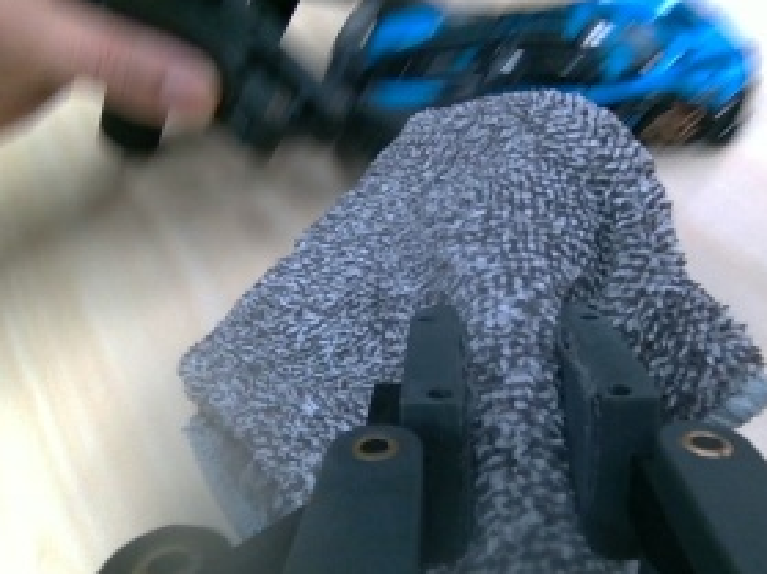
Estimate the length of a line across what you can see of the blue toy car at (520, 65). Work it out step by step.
True size ≈ 14.3 cm
Endpoints: (331, 65), (754, 65)
Apparent size = 754 − 331 = 423 px
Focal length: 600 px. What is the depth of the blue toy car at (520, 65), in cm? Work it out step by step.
Depth = focal length × true size ÷ apparent size = 600 × 14.3 ÷ 423 = 20.3 cm
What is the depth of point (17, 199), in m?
0.249
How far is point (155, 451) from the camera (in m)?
0.180
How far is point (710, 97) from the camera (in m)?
0.195
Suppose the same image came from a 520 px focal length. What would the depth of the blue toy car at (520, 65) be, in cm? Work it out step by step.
Depth = focal length × true size ÷ apparent size = 520 × 14.3 ÷ 423 = 17.6 cm
